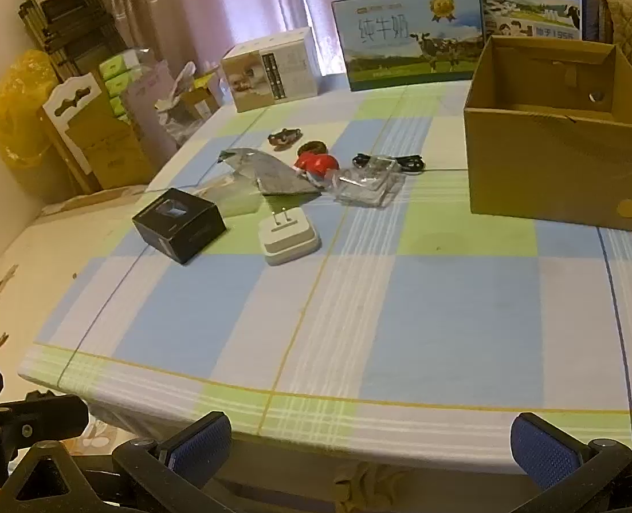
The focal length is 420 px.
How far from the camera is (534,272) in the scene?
376mm

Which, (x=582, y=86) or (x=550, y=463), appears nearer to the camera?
(x=550, y=463)

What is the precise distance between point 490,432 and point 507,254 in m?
0.20

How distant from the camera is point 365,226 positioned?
494mm

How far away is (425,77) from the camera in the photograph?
30.96 inches

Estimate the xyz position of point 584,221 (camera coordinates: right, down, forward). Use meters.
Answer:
(0.289, -0.047, 0.404)

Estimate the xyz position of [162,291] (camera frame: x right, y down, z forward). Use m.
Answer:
(-0.190, 0.038, 0.507)

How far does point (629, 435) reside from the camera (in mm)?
231

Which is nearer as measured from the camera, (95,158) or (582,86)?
(582,86)

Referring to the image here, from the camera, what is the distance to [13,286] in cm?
127.6

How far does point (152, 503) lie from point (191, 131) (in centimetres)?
144.6

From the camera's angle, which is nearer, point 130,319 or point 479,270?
point 479,270

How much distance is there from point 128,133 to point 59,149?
363mm

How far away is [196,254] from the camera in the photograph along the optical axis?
54.2cm

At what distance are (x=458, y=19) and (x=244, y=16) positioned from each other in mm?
1294

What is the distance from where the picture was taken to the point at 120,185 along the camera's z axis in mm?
1489

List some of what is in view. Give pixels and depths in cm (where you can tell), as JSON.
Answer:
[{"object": "white plug adapter", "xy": [288, 237], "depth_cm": 46.9}, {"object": "black cable", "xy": [392, 161]}, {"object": "silver foil bag", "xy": [273, 175], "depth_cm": 56.5}, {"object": "red round toy", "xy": [316, 163], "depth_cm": 56.9}, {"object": "checked tablecloth", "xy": [430, 307], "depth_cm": 37.8}, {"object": "open cardboard box", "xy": [555, 146], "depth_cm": 36.7}]

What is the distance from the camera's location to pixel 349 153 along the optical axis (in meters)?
0.64
